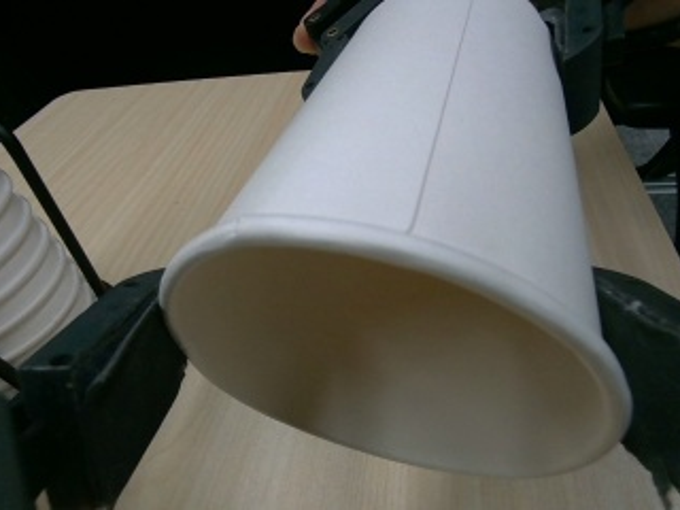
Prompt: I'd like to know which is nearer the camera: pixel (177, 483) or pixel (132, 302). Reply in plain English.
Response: Pixel (132, 302) is closest.

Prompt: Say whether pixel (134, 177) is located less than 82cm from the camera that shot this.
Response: yes

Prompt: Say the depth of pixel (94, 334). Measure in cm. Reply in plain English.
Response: 6.6cm or so.

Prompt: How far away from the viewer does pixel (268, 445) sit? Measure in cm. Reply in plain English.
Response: Its depth is about 20.4cm.

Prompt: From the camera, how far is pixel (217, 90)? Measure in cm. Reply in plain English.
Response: Estimated at 50.6cm.

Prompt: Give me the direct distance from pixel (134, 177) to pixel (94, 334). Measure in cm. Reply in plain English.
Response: About 36.4cm, straight-line.

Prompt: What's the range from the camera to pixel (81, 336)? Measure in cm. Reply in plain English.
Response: I'd estimate 6.6cm.

